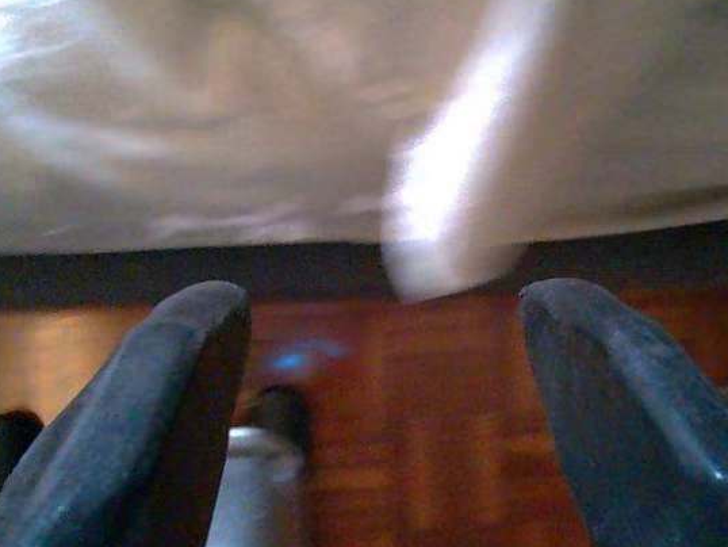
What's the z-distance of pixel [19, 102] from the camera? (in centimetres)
about 24.0 cm
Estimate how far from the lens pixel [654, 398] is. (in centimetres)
about 6.1 cm
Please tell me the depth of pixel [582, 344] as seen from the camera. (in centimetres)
about 7.8 cm
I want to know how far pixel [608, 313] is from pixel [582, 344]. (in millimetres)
about 7 mm
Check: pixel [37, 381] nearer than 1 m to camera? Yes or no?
yes
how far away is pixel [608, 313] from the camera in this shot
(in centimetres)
about 7.3 cm
